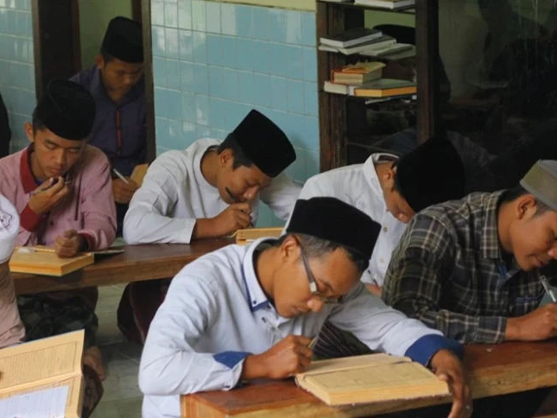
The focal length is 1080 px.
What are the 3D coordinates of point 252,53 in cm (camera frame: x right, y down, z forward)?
(-14, -83, 577)

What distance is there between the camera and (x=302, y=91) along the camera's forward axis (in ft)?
17.7

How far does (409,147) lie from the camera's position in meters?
4.91

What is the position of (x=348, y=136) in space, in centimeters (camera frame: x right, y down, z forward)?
(34, -35, 524)

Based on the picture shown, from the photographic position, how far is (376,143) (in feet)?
16.9

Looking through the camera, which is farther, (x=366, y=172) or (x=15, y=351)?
(x=366, y=172)

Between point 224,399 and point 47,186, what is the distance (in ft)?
7.27

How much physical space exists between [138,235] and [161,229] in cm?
10

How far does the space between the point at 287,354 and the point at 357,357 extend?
0.28m

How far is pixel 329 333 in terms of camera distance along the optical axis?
3.35 meters

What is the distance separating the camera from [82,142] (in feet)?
14.7

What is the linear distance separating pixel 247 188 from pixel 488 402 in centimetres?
158

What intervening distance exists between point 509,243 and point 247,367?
112cm

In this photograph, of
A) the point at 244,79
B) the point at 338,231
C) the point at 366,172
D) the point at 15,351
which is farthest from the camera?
the point at 244,79

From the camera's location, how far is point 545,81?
14.0 feet

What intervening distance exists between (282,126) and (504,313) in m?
2.40

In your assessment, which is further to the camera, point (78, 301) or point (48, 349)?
point (78, 301)

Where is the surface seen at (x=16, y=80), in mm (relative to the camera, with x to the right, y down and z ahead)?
(-2101, -1030, 8696)

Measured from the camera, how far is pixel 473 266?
11.0ft

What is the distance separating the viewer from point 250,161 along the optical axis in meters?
4.47

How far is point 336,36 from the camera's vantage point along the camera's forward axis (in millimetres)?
5058

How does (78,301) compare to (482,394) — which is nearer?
(482,394)

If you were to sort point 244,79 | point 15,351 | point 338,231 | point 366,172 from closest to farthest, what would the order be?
point 338,231
point 15,351
point 366,172
point 244,79
